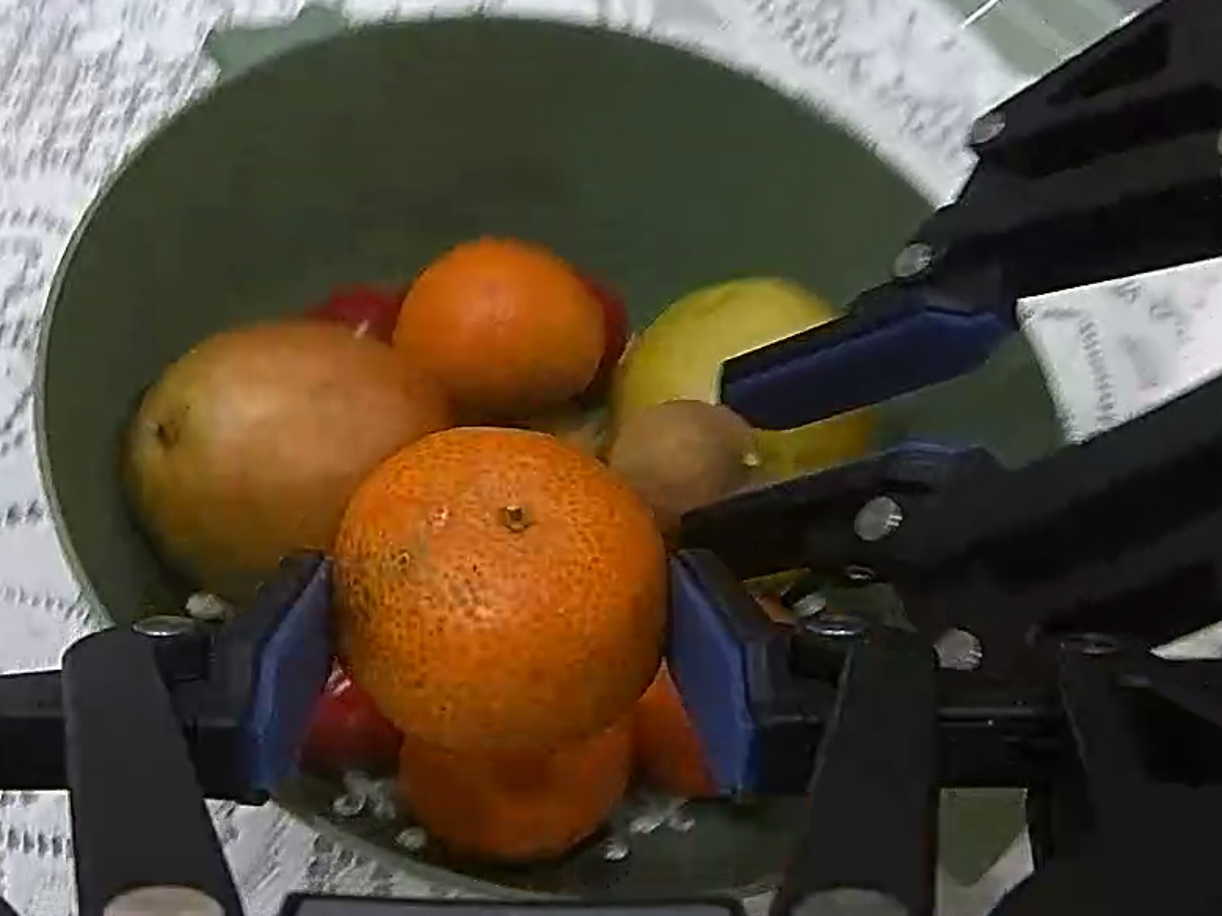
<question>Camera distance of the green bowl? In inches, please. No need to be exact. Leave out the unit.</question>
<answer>10</answer>
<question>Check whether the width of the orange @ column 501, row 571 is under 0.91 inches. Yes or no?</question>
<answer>No.</answer>
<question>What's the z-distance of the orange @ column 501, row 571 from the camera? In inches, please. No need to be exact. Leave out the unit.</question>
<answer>5</answer>
